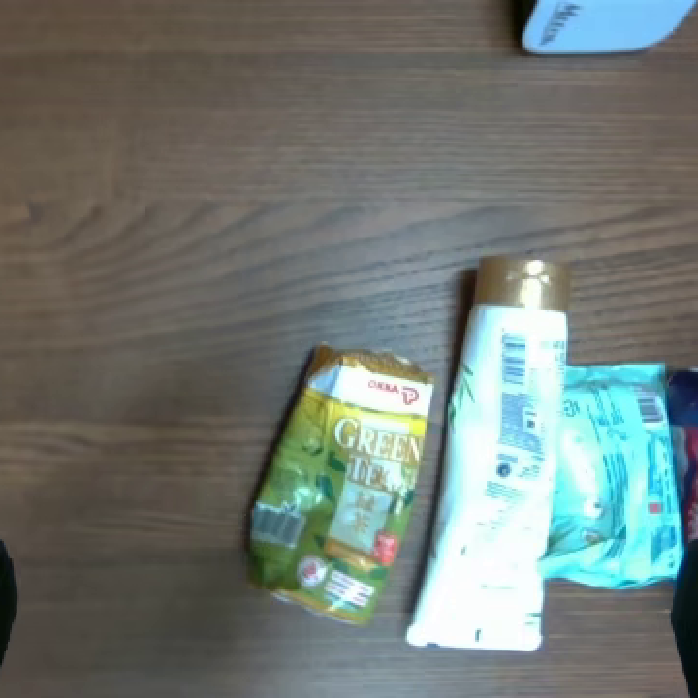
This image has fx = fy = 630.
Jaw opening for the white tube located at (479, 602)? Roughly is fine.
53 mm

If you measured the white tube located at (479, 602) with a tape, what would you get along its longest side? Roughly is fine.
208 mm

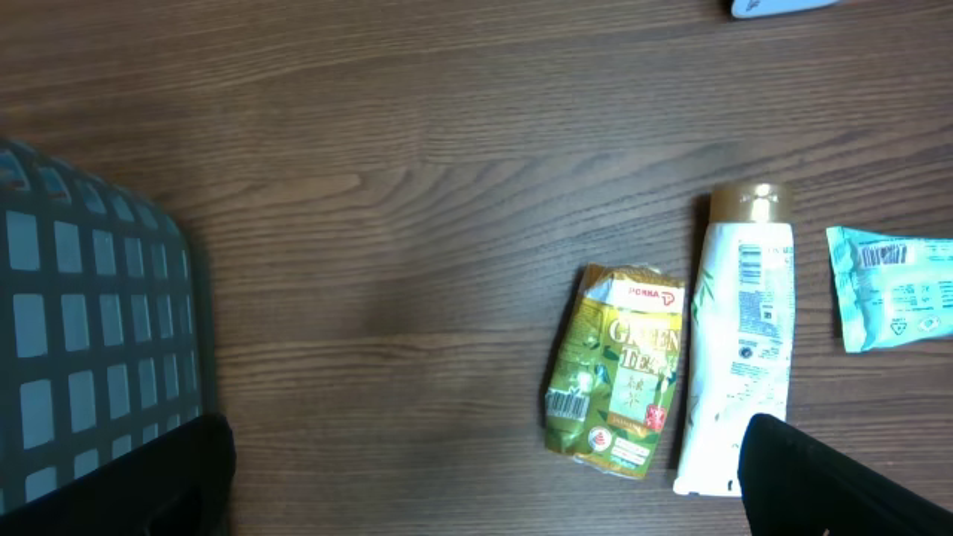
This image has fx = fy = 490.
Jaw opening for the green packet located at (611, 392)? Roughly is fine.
73 mm

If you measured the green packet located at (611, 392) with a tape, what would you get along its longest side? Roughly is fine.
128 mm

